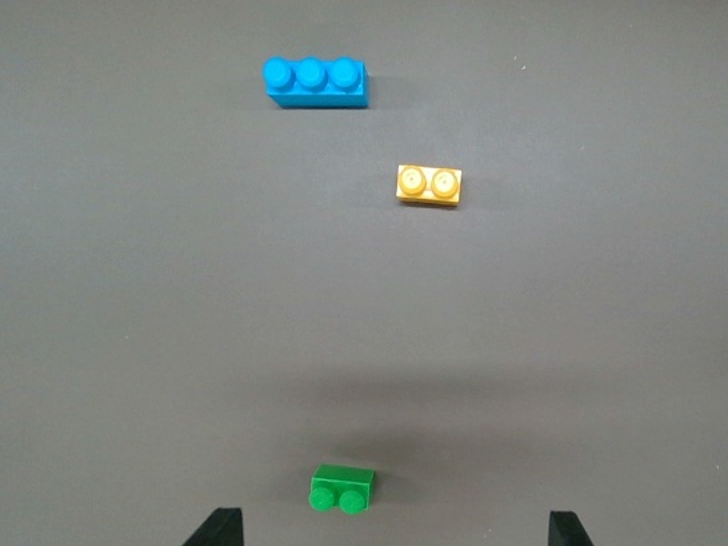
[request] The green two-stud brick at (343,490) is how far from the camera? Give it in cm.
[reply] 54.5 centimetres.
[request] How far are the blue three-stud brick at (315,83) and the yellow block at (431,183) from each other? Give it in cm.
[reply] 14.1 centimetres.
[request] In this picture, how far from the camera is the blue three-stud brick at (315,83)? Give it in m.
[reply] 0.480 metres.
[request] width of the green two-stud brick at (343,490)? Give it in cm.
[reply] 6.5 centimetres.
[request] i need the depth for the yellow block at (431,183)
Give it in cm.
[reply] 49.7 centimetres.
